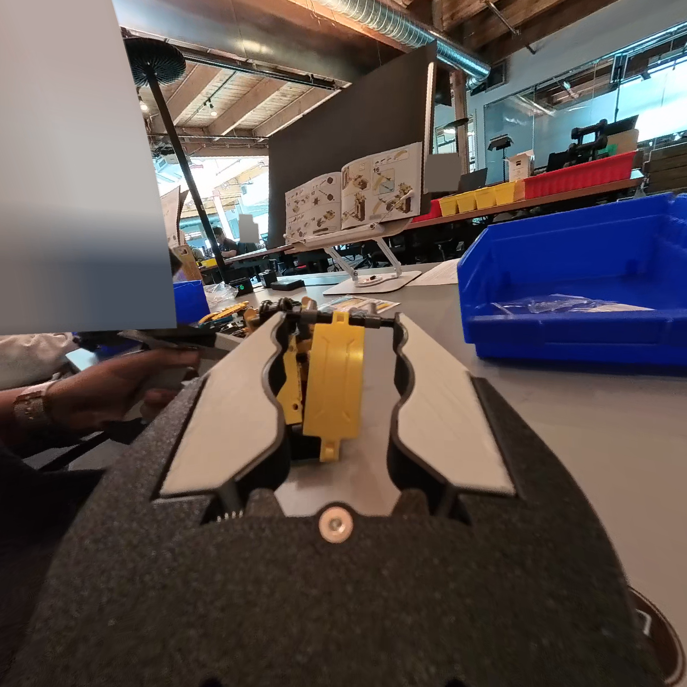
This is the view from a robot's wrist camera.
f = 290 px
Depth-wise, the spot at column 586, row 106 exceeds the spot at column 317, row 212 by 4334 mm.
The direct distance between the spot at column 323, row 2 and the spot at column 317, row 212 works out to 3245 mm.
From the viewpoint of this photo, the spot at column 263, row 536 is 51 mm away.
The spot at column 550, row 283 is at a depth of 453 mm.
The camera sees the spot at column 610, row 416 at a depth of 203 mm.
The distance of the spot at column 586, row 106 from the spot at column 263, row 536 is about 7701 mm.
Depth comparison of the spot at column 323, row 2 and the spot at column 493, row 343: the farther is the spot at column 323, row 2.
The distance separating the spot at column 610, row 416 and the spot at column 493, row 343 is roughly 100 mm.
